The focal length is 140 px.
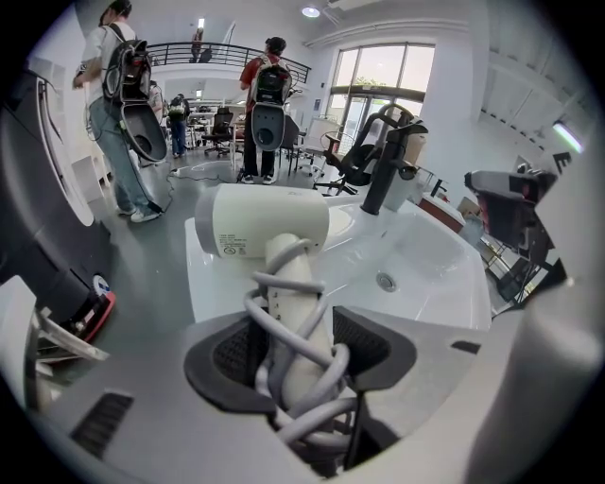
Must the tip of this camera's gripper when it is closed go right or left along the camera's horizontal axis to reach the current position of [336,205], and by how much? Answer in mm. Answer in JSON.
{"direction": "right", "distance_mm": 60}

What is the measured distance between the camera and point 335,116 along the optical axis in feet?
13.899

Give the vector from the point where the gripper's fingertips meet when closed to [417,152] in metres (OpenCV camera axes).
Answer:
(0.268, -0.263, 0.144)

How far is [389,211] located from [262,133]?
4.544ft

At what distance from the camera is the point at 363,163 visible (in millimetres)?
1164

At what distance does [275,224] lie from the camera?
0.362ft

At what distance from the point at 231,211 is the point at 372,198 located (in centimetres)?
28.3

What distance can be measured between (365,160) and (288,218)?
1.395 metres

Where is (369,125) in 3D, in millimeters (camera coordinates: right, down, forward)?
(494, -849, 826)

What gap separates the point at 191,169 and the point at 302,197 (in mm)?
2481

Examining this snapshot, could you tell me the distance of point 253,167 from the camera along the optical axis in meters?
1.458

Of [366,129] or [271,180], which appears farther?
[271,180]

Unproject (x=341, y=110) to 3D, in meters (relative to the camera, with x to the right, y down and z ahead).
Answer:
(1.412, -4.639, 3.935)

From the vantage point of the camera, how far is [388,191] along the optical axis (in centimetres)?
33.3

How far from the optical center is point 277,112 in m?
1.049

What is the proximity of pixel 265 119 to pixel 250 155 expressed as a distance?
1.350 ft

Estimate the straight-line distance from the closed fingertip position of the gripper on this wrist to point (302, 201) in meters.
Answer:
0.086

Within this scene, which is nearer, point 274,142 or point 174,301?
point 174,301

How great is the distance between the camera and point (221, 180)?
1.489 metres

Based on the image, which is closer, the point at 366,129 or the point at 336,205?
the point at 336,205

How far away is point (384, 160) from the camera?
0.781ft

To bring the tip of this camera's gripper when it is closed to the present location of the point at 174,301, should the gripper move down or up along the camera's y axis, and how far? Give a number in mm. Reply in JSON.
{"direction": "down", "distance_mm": 213}

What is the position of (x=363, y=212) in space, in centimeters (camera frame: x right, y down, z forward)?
(13.3, -6.1, 29.2)

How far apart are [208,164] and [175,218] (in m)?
1.669

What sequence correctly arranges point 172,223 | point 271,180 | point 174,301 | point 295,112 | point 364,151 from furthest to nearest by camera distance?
1. point 295,112
2. point 271,180
3. point 364,151
4. point 172,223
5. point 174,301

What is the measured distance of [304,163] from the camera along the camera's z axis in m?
2.662

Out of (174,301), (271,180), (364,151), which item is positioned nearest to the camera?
(174,301)
